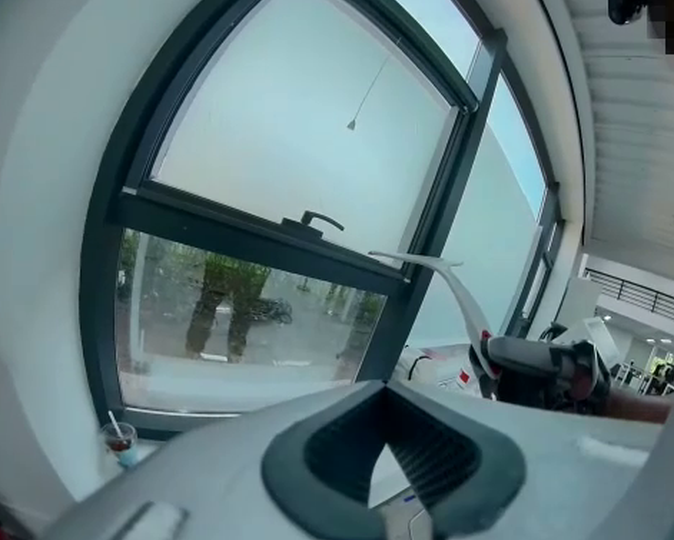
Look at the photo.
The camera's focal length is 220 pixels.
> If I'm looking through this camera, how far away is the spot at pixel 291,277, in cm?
67
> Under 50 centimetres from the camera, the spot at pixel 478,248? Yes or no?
no
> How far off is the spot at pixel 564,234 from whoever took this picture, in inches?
75
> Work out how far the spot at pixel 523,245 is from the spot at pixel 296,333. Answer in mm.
1934
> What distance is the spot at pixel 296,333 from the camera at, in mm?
740
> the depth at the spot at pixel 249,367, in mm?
698
